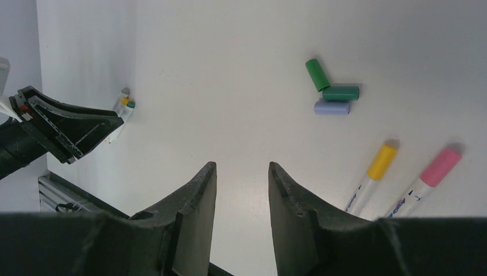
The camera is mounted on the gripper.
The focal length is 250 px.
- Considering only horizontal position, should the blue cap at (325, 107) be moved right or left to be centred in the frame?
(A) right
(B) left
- (B)
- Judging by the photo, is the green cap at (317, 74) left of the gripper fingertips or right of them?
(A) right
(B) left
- (A)
